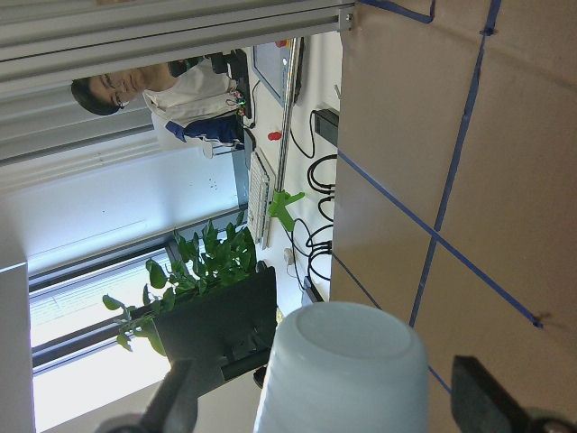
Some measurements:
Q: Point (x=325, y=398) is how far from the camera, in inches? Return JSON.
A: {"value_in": 5.9}
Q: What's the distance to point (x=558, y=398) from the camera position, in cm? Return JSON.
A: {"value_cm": 44.8}
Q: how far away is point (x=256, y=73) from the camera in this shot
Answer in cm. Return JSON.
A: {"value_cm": 104.7}
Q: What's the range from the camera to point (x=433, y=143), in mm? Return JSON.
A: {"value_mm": 498}
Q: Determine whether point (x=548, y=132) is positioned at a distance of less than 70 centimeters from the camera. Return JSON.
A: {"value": true}
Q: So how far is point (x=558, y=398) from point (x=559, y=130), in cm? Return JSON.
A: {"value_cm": 29.1}
